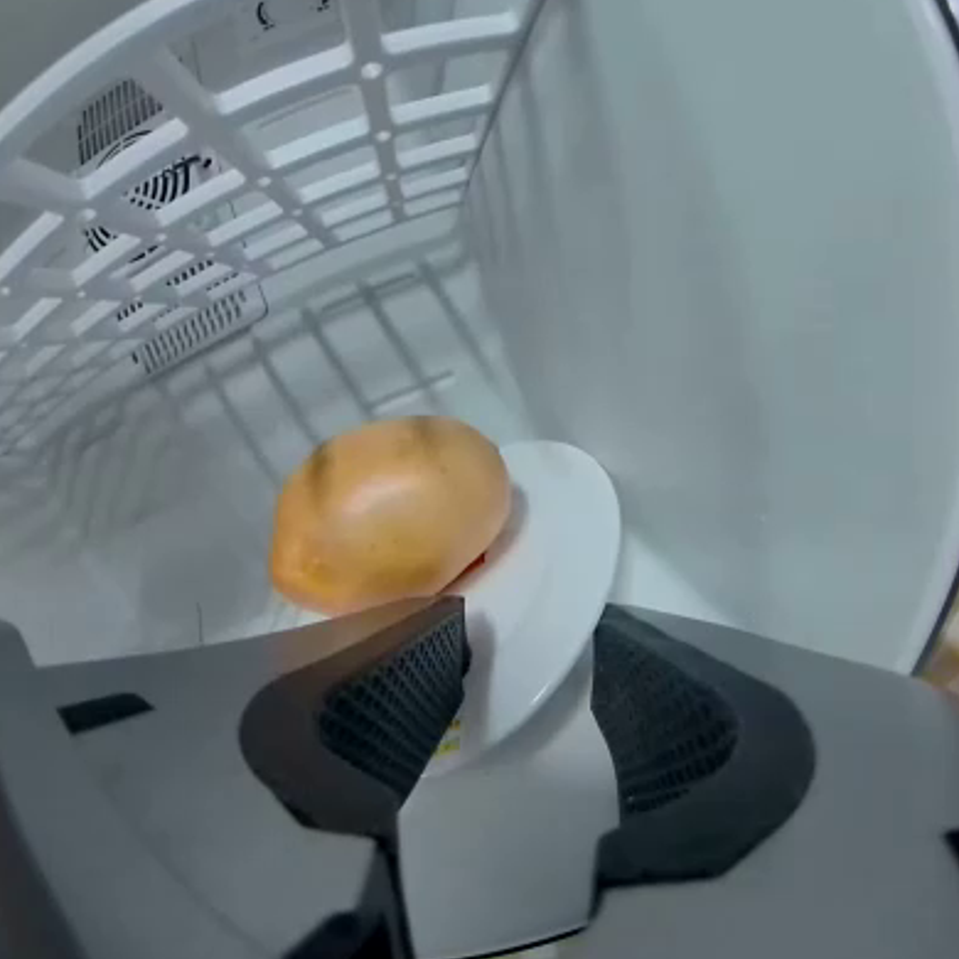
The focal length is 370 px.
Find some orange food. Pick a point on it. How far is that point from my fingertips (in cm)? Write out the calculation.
Where the fingertips would meet: pixel (498, 602), depth ≈ 10.7 cm
Orange food: pixel (384, 515), depth ≈ 10.6 cm
Ahead = object depth - fingertip depth = 10.6 - 10.7 = -0.1 cm
Right of the fingertips ≈ -3.4 cm
Down from the fingertips ≈ -2.7 cm
Total distance = sqrt(ahead^2 + right^2 + down^2) = sqrt((-0.1)^2 + (-3.4)^2 + (-2.7)^2) = 4.3 cm
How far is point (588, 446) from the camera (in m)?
0.146
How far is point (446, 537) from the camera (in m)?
0.121
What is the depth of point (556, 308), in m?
0.118
